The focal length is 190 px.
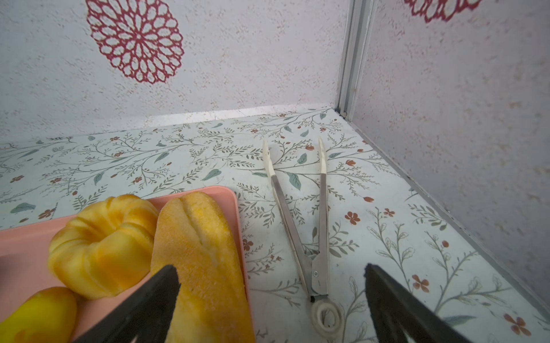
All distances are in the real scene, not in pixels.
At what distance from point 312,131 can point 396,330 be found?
1.130 ft

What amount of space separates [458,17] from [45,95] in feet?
2.49

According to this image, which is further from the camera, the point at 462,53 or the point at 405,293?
the point at 462,53

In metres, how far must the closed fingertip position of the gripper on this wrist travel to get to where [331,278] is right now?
0.11

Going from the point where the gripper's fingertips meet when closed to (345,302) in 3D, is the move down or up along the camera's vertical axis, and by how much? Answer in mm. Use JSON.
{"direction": "down", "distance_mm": 59}

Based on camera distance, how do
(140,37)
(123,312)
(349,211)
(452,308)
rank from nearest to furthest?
(123,312) → (452,308) → (349,211) → (140,37)

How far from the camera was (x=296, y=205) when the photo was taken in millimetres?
249

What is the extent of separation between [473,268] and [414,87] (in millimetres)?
264

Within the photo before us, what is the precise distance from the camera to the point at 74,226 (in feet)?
0.59

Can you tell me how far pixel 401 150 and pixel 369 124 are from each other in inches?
4.25

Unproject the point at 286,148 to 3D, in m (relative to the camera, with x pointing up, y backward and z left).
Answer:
(0.032, -0.353, -0.024)

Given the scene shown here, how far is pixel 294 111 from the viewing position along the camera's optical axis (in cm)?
51.0

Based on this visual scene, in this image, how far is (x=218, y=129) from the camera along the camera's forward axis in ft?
1.38

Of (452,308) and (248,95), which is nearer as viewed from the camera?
(452,308)

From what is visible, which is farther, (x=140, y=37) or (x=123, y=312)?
(x=140, y=37)

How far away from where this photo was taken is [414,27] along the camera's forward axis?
30.8 centimetres

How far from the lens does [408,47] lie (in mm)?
324

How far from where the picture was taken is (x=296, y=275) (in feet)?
0.60

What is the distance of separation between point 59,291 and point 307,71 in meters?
0.52

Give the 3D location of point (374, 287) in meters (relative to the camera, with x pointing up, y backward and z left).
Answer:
(-0.051, -0.087, -0.046)

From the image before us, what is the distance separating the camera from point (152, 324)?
7.9cm

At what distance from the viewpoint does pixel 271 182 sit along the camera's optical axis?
0.27 metres

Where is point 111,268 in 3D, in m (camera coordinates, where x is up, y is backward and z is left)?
(-0.080, -0.161, 0.136)

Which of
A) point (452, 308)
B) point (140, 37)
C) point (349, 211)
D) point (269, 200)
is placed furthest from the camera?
point (140, 37)

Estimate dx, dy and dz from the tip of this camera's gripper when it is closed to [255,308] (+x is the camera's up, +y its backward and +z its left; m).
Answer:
(-0.063, -0.070, 0.014)

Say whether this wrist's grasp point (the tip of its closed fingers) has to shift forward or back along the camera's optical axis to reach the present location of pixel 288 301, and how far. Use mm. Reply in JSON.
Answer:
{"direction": "forward", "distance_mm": 72}

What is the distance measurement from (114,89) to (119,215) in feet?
1.25
